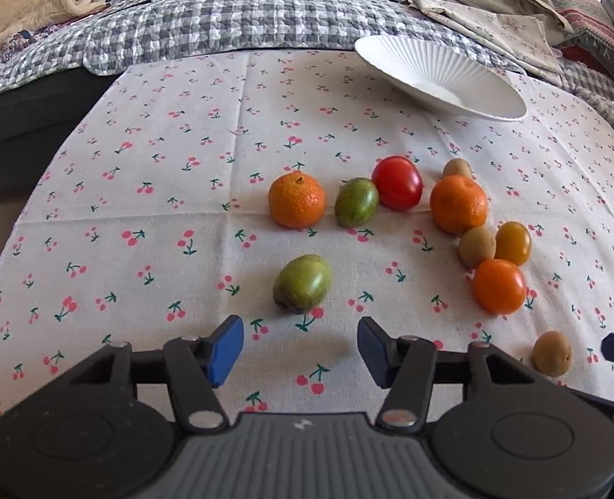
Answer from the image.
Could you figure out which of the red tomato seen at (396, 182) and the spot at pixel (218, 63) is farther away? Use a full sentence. Of the red tomato seen at (396, 182) and the spot at pixel (218, 63), the one sitting further away is the spot at pixel (218, 63).
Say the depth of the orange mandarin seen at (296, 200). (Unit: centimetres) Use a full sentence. In this image, the depth of the orange mandarin seen at (296, 200) is roughly 19.9 cm.
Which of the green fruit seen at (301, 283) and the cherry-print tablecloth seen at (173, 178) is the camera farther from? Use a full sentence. As for the green fruit seen at (301, 283) and the cherry-print tablecloth seen at (173, 178), the farther away is the cherry-print tablecloth.
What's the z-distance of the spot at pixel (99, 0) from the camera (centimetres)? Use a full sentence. The camera sees the spot at pixel (99, 0) at a depth of 59.9 cm.
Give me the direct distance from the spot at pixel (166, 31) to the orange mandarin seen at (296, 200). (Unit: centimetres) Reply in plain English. Straight-line distance, the spot at pixel (166, 31) to the orange mandarin seen at (296, 200): 40.3 cm.
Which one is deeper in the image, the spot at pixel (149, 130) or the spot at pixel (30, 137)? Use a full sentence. From the camera's viewpoint, the farther of the spot at pixel (30, 137) and the spot at pixel (149, 130) is the spot at pixel (30, 137).
